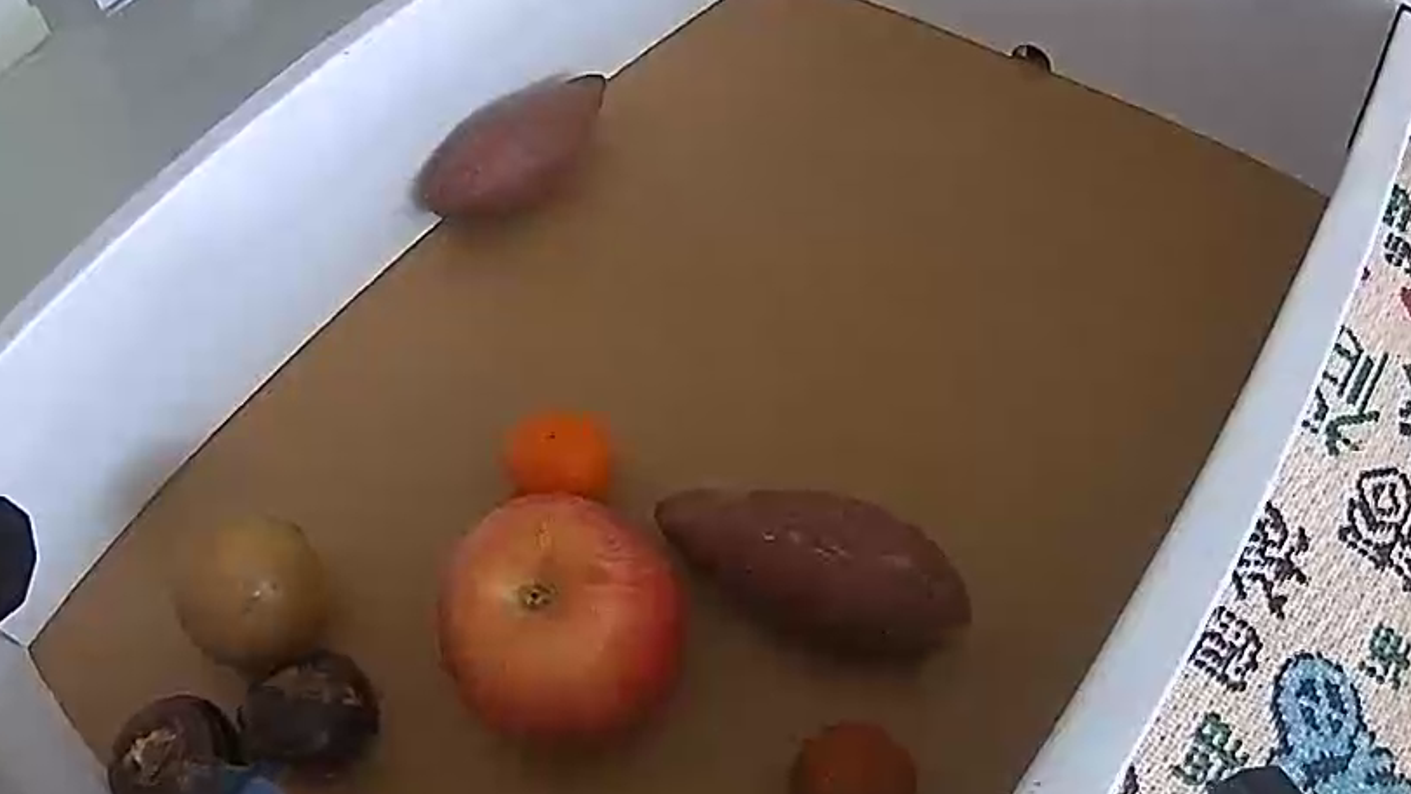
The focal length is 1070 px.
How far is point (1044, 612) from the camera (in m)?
0.296
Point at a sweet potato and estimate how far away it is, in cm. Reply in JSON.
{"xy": [832, 570], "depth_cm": 27.0}
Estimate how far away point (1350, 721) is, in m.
0.271
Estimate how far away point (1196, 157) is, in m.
0.391
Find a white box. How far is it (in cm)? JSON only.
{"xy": [1171, 4], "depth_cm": 36.3}
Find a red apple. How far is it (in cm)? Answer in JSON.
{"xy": [562, 608], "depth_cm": 25.2}
